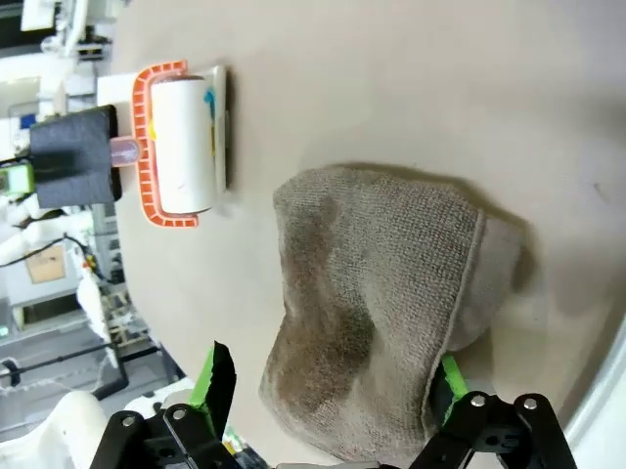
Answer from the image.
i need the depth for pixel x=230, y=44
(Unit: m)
It's roughly 0.266 m from the lens.
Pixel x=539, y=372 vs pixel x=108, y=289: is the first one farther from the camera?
No
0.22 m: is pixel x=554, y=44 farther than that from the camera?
No
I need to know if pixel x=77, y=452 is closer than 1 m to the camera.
Yes
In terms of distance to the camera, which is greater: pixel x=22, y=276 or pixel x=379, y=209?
Pixel x=22, y=276 is the more distant one.
